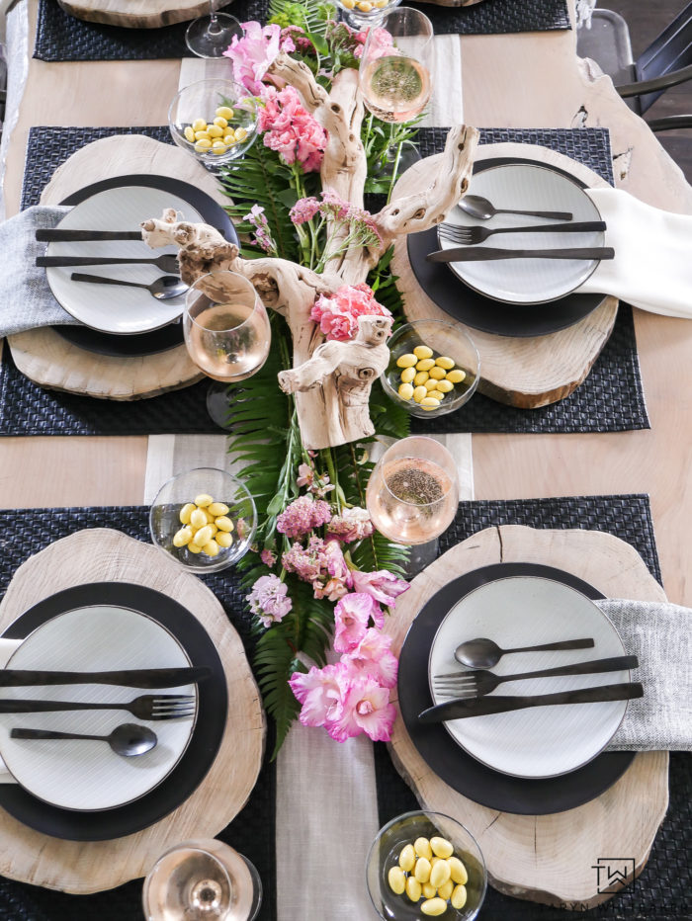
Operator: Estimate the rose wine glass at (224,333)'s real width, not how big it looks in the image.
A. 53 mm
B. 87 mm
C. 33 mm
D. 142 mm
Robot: B.
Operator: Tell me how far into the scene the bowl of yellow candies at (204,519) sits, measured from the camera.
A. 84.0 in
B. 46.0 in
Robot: B.
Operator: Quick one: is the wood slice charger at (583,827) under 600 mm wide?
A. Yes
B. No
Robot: A.
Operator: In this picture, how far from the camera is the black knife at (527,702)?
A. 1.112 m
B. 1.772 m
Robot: A.
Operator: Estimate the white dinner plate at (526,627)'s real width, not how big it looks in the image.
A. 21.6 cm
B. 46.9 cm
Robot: A.
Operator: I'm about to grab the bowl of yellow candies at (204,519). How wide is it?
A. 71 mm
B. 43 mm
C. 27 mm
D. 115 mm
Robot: D.
